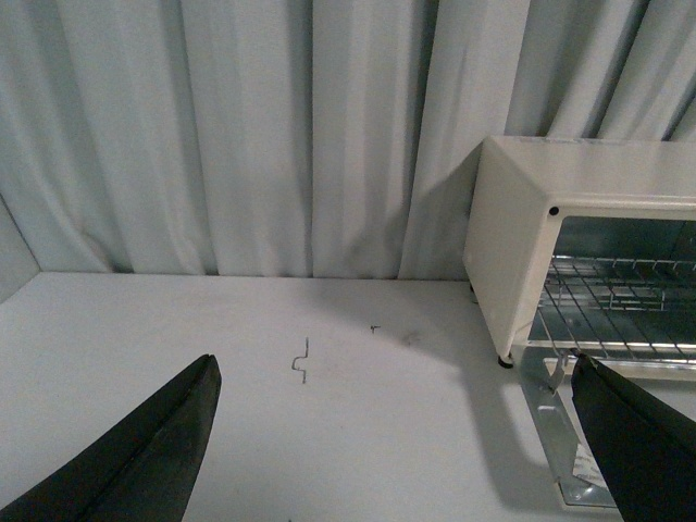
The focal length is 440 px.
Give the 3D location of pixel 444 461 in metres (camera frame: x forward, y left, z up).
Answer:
(0.365, -0.082, -0.164)

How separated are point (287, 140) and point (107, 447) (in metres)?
0.461

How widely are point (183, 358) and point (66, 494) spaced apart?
436 mm

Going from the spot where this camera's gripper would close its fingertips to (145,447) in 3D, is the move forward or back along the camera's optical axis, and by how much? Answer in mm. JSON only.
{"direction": "back", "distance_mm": 31}

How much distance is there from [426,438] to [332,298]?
0.762ft

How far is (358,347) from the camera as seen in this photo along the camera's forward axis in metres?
0.489

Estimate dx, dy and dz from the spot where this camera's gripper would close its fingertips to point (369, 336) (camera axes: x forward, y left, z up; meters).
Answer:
(0.402, -0.016, -0.059)

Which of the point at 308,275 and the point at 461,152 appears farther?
the point at 308,275

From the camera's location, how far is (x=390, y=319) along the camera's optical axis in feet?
1.742

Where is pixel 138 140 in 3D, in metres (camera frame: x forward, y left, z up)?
(0.488, 0.237, 0.143)

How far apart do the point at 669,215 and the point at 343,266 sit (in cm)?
36.3

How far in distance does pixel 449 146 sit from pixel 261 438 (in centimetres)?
36.4

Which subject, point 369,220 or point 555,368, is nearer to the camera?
point 555,368

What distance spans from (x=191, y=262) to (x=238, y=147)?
18.5 cm

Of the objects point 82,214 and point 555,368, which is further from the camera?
point 82,214

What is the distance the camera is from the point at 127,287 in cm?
57.2

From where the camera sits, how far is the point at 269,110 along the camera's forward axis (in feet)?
1.559

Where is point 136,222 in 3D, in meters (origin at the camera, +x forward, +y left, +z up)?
(0.547, 0.267, 0.057)

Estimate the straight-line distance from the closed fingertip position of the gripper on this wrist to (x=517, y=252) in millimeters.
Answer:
337

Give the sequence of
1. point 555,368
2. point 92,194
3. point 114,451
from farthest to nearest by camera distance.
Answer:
1. point 92,194
2. point 555,368
3. point 114,451

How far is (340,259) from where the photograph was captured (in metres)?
0.583

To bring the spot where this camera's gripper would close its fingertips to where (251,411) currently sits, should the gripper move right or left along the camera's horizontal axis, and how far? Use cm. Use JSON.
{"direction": "left", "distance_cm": 9.9}

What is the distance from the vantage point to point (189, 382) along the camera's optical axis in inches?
3.41

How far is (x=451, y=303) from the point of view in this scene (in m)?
0.556

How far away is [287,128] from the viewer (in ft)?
1.602

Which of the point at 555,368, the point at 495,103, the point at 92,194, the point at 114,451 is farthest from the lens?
the point at 92,194

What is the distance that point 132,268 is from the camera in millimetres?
598
